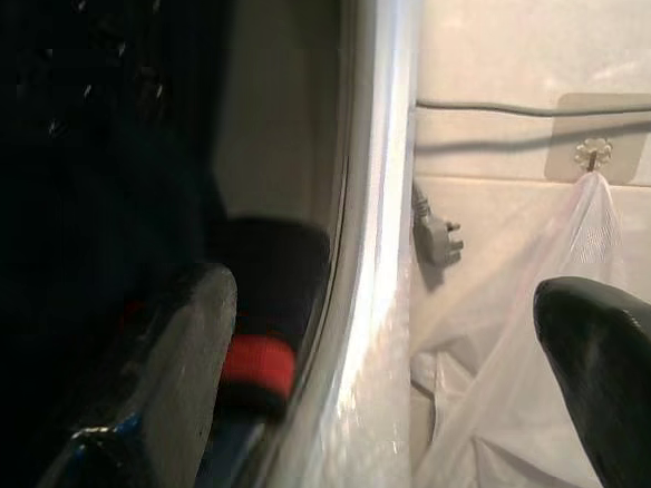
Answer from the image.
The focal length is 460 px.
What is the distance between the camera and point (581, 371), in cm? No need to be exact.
The camera is 8 cm from point (581, 371).
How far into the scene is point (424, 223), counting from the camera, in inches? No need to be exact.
20 in from the camera.
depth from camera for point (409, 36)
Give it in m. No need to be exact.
Maybe 0.28 m.
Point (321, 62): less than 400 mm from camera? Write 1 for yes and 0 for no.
1
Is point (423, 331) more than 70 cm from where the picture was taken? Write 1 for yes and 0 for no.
0
